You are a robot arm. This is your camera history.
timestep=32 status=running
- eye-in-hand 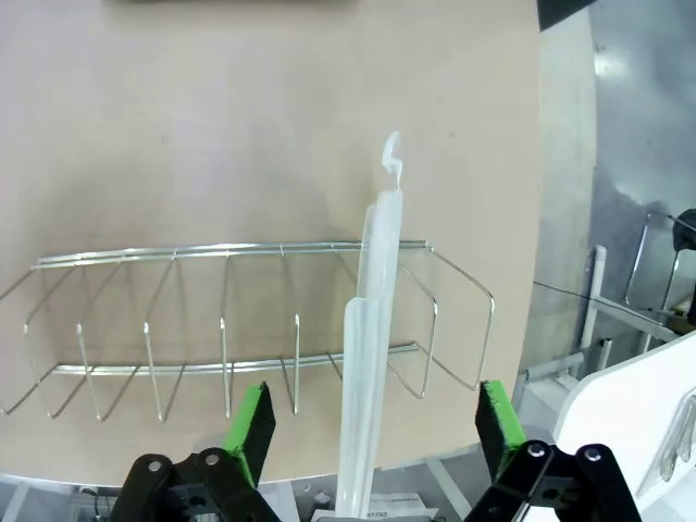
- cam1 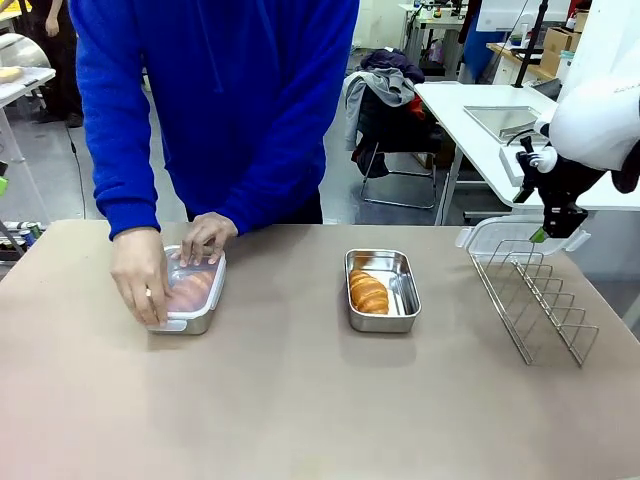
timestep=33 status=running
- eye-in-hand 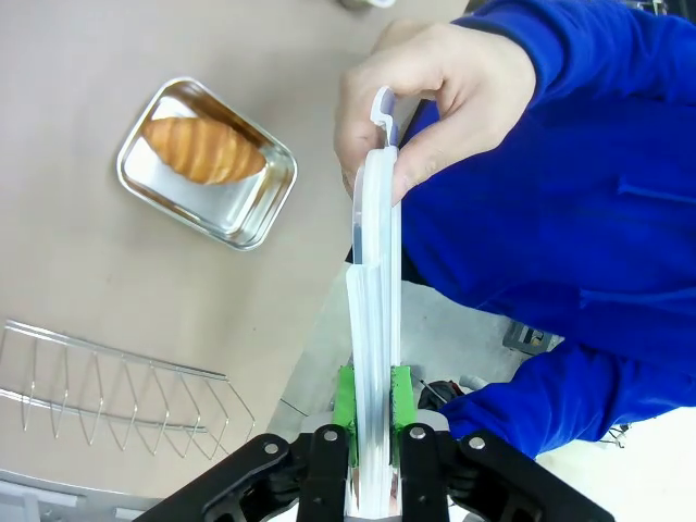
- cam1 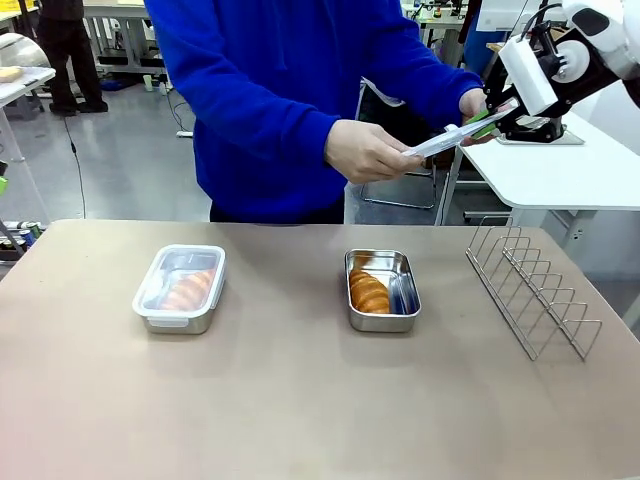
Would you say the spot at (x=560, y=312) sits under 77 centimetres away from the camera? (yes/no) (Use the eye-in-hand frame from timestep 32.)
no
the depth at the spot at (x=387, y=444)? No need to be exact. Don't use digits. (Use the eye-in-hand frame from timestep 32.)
thirty-four centimetres
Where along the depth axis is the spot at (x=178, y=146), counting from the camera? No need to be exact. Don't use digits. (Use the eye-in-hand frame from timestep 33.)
thirty-seven centimetres
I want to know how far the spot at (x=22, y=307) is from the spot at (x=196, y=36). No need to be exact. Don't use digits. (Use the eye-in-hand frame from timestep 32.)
twenty-four centimetres
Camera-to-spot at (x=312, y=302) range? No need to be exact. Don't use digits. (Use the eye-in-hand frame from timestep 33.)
fifty-eight centimetres
